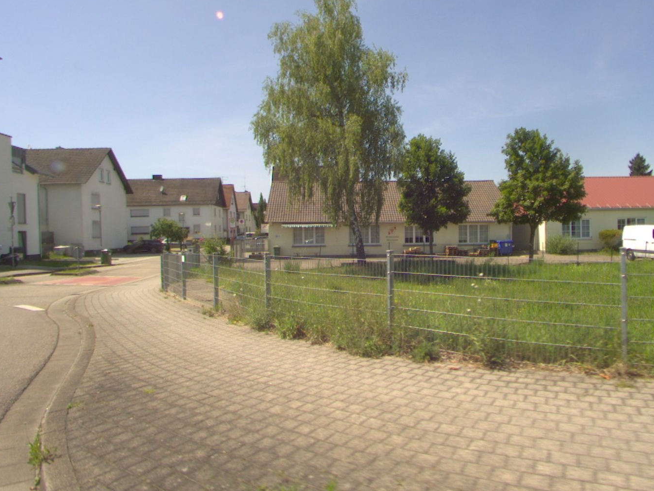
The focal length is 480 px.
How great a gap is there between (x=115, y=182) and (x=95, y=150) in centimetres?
390

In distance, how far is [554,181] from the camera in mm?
26359

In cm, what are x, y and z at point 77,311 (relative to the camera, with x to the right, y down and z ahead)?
(-516, 131, 1033)

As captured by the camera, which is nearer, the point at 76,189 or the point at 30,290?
the point at 30,290

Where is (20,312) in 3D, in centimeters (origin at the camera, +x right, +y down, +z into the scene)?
(-637, 133, 1045)

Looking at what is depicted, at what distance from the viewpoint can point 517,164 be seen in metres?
28.4

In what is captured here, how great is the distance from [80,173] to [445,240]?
35.6 metres

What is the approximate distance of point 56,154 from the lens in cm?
5162

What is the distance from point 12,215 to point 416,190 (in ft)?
92.1

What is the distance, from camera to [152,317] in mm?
9072

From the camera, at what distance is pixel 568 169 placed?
27.9 metres

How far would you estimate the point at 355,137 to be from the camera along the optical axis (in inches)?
802

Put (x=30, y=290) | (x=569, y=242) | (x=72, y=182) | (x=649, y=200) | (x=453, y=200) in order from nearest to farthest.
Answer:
(x=30, y=290) < (x=453, y=200) < (x=569, y=242) < (x=649, y=200) < (x=72, y=182)

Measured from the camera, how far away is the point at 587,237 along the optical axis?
40056mm

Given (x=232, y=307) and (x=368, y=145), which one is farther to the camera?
(x=368, y=145)

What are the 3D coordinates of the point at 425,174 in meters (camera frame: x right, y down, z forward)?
(5.90, -4.06, 28.11)

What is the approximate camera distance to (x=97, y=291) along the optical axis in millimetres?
15367

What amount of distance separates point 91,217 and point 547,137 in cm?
4253

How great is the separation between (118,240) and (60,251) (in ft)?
34.6

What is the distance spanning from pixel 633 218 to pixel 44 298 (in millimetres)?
43542

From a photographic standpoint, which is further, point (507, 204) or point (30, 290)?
point (507, 204)

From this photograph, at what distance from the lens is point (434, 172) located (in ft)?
89.8

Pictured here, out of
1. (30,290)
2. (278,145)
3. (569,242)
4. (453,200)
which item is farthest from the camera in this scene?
(569,242)
